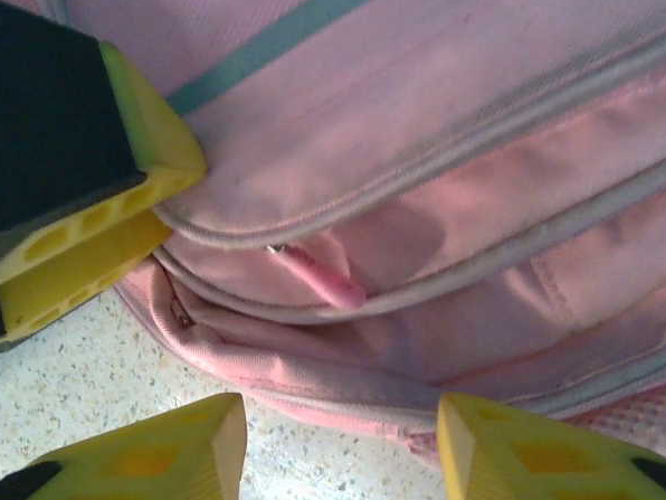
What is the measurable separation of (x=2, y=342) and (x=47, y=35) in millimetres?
88

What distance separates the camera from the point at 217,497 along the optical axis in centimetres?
7.3

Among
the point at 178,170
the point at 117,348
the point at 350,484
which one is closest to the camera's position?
the point at 178,170

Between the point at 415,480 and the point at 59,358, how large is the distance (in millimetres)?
195

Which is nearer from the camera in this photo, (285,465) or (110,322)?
(285,465)

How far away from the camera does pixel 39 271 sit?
0.128 m

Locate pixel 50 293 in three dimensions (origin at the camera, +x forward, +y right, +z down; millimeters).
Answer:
(128, -83, 13)

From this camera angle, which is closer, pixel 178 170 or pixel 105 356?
pixel 178 170

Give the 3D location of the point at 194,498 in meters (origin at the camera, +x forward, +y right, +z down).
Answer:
(0.063, -0.020, 0.036)

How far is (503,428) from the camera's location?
7.3 centimetres

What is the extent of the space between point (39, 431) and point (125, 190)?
21.4 cm

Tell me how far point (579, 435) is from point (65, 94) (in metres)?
0.116

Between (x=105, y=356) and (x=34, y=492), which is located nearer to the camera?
(x=34, y=492)

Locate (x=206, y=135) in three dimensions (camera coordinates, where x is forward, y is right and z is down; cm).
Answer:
(12.6, -3.7, -3.3)

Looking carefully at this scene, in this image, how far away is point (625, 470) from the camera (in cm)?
6.0

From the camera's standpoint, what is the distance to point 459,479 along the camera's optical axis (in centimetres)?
7.9

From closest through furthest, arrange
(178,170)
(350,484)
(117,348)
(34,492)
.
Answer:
(34,492) → (178,170) → (350,484) → (117,348)

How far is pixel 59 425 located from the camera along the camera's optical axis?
23.2 cm

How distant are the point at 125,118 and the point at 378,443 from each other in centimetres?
16.7

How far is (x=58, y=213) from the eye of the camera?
80mm

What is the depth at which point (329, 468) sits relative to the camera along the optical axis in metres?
0.200

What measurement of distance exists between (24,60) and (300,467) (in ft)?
0.613

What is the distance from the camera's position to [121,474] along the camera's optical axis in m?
0.066
